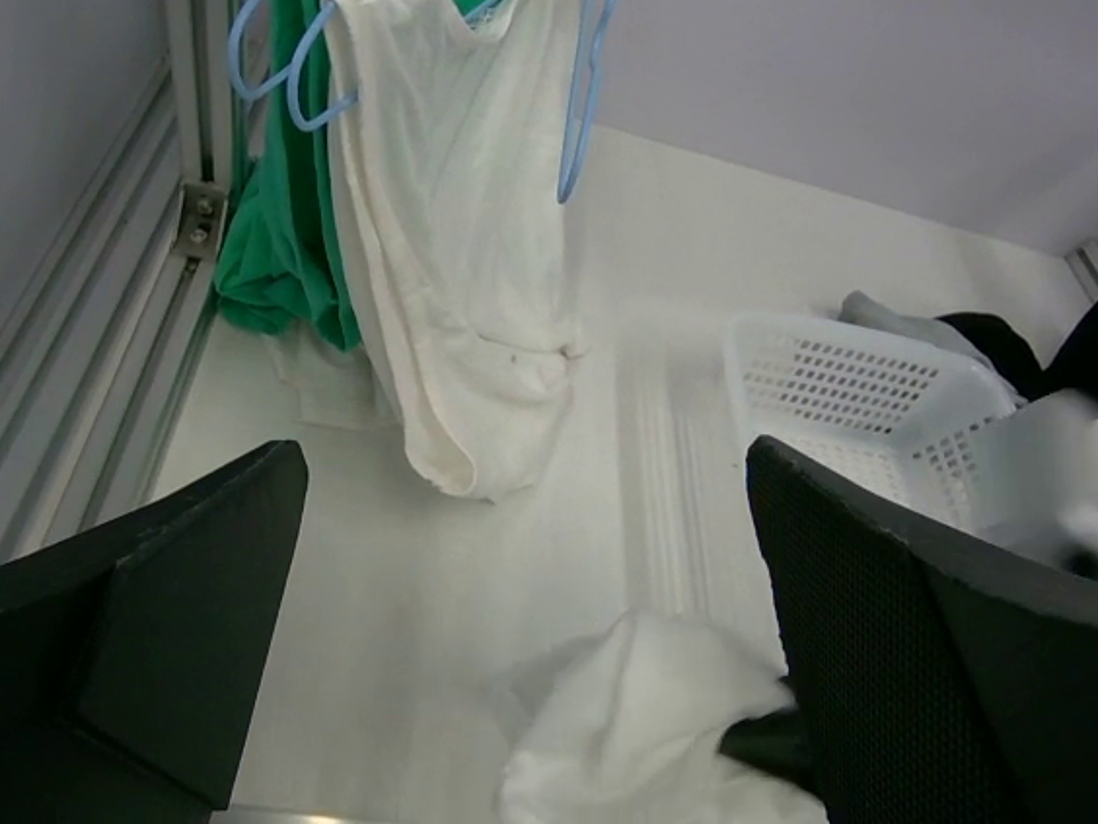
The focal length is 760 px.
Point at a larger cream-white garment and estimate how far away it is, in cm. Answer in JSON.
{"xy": [475, 121], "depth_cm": 49.9}
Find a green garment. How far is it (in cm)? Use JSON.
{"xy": [298, 240], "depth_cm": 41.4}
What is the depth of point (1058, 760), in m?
0.063
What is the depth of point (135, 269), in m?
0.612
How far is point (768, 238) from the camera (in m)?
0.841
